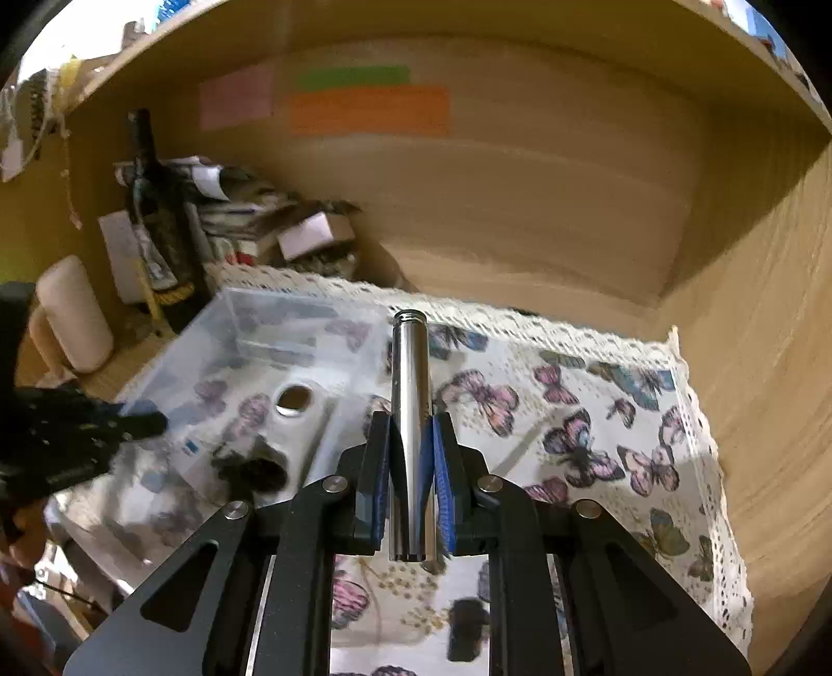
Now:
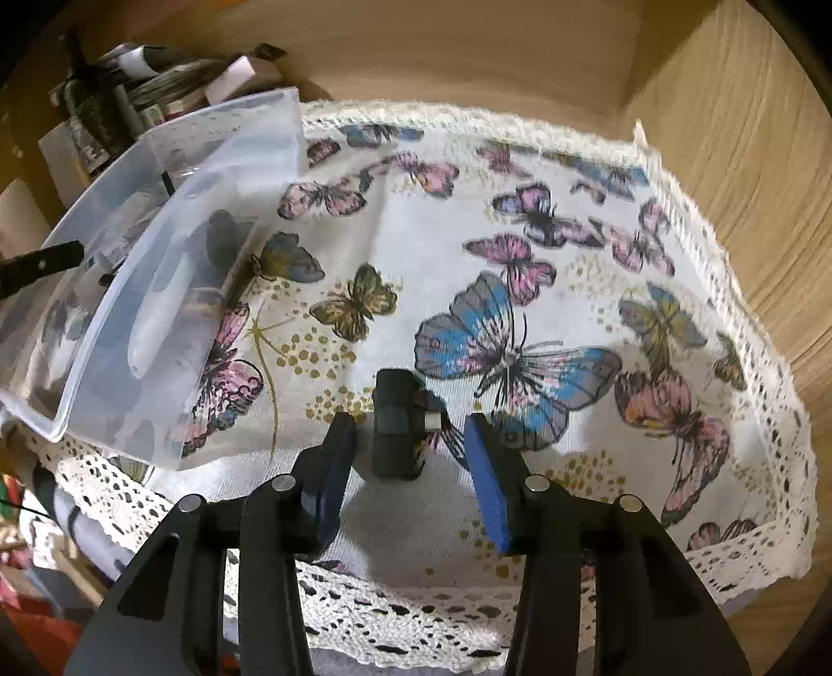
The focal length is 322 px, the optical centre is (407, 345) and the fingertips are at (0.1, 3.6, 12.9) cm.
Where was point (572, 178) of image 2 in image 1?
[610, 401]
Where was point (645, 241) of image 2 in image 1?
[660, 458]
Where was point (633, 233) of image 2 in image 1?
[651, 454]
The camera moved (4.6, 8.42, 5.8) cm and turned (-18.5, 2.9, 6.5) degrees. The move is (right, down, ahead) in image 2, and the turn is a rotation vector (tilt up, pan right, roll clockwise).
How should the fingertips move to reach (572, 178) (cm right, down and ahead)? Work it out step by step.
Match in image 1: (610, 401)
Lens distortion: too large to triangulate
Estimated depth ≈ 22.6 cm
Right of the camera ≈ 14.4 cm
Down from the camera ≈ -14.5 cm
Offset = (right, down, depth) − fingertips = (14.4, -14.5, 22.6) − (0.1, 3.6, 12.9) = (14.3, -18.1, 9.7) cm
Would closing now pinch that exact spot? no
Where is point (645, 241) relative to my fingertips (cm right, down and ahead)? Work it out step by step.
Match in image 1: (660, 458)
Lens distortion: too large to triangulate
Estimated depth ≈ 18.8 cm
Right of the camera ≈ 18.4 cm
Down from the camera ≈ -8.0 cm
Offset = (right, down, depth) − fingertips = (18.4, -8.0, 18.8) − (0.1, 3.6, 12.9) = (18.3, -11.6, 5.9) cm
Would closing now pinch that exact spot? no
